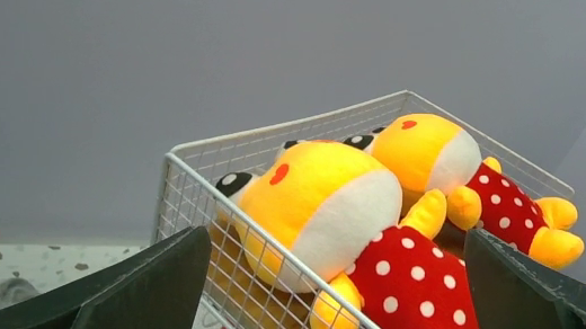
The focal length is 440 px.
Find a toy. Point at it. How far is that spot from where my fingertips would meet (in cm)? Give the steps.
Where the fingertips would meet: pixel (335, 234), depth: about 14.8 cm
Toy: pixel (424, 147), depth: about 34.6 cm
Forward = object depth - fingertip depth = 34.6 - 14.8 = 19.8 cm
Right of the fingertips: about 5.9 cm
Down from the fingertips: about -3.6 cm
Total distance = sqrt(forward^2 + right^2 + down^2) = sqrt(19.8^2 + 5.9^2 + (-3.6)^2) = 21.0 cm
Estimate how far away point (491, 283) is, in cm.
11.7
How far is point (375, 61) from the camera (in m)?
0.75
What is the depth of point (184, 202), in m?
0.26
